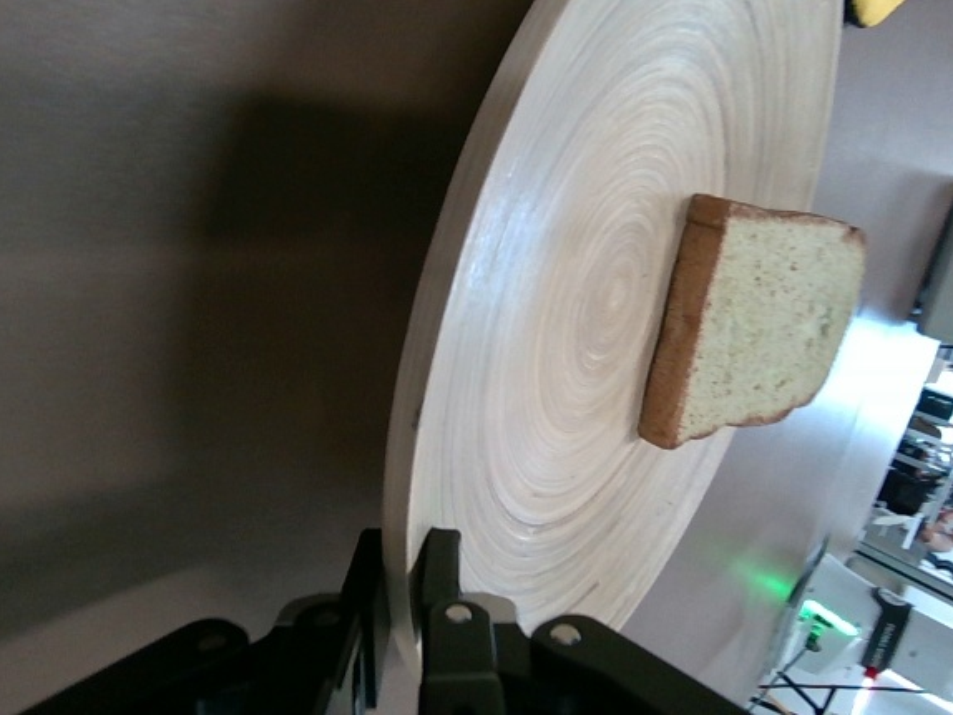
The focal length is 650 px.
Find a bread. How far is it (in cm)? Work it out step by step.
Pixel: (764, 282)
Opposite edges: (732, 424), (782, 212)
Apparent span = sqrt((782 - 732)^2 + (424 - 212)^2) = 218 px
Physical span ≈ 9.6 cm
Depth = focal length * physical span / apparent span = 650 * 9.6 / 218 = 28.6 cm
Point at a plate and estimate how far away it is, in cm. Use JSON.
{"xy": [668, 72], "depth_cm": 19.6}
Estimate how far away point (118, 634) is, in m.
0.159
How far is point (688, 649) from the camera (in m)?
0.627
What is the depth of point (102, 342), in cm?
13.3
